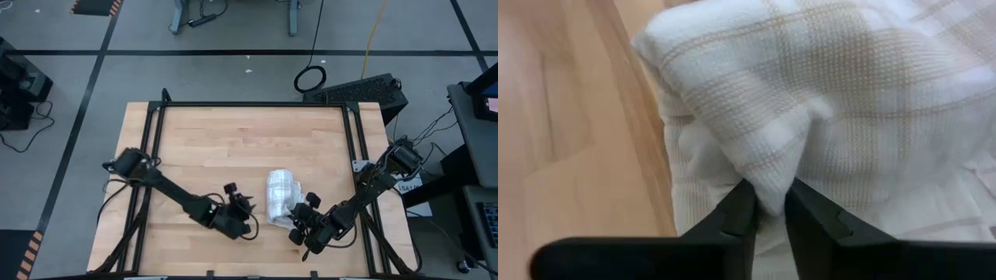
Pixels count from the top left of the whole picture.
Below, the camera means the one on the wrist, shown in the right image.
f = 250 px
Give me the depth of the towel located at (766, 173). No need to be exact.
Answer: roughly 4 inches
